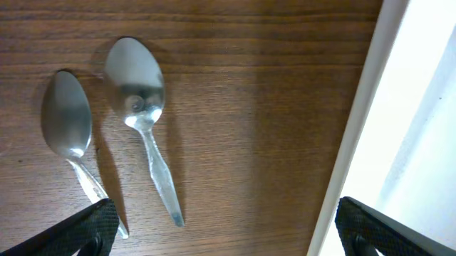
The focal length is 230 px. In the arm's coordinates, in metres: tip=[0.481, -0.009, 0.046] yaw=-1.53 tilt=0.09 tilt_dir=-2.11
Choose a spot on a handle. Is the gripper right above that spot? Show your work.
Handle: pixel (160, 173)
Where the gripper would land: (220, 140)
Offset right in the image ≈ -0.040 m
Offset up in the image ≈ -0.024 m
Image right, in the arm's axes = (cos(yaw), sin(yaw)) = (cos(-1.53), sin(-1.53)) = (0.041, -0.999)
Image up, in the arm's axes = (-sin(yaw), cos(yaw)) = (0.999, 0.041)
Move = offset right × image right + offset up × image up = -0.040 × (0.041, -0.999) + (-0.024) × (0.999, 0.041) = (-0.026, 0.039) m
Goal = tip + move = (0.481, -0.009) + (-0.026, 0.039) = (0.455, 0.030) m
Length of the move = √((-0.026)² + 0.039²) = 0.047 m
Lined up (within 0.02 m)? 0.047 ≥ 0.02, so no
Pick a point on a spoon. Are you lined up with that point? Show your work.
Spoon: pixel (65, 113)
Where the gripper would land: (220, 140)
Offset right in the image ≈ -0.078 m
Offset up in the image ≈ 0.026 m
Image right, in the arm's axes = (cos(yaw), sin(yaw)) = (cos(-1.53), sin(-1.53)) = (0.041, -0.999)
Image up, in the arm's axes = (-sin(yaw), cos(yaw)) = (0.999, 0.041)
Move = offset right × image right + offset up × image up = -0.078 × (0.041, -0.999) + 0.026 × (0.999, 0.041) = (0.023, 0.079) m
Goal = tip + move = (0.481, -0.009) + (0.023, 0.079) = (0.504, 0.070) m
Length of the move = √(0.023² + 0.079²) = 0.082 m
Lined up (within 0.02 m)? 0.082 ≥ 0.02, so no
